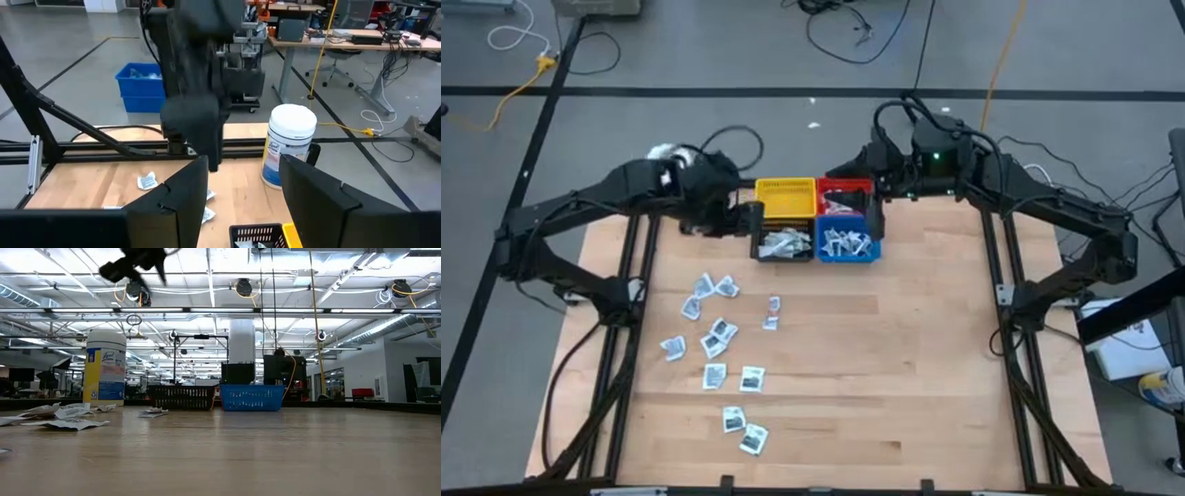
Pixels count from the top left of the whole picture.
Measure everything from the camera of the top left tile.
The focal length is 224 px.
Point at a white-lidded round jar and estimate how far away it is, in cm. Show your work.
Pixel: (290, 144)
Endpoints: (268, 142), (307, 150)
Span in the image = sqrt((307 - 268)^2 + (150 - 142)^2) = 40 px
True span ≈ 9.7 cm
Depth = focal length * true span / span in the image = 224 * 9.7 / 40 = 54.3 cm
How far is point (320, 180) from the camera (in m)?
0.075
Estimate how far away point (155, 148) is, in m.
0.715
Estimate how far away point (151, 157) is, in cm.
68.1
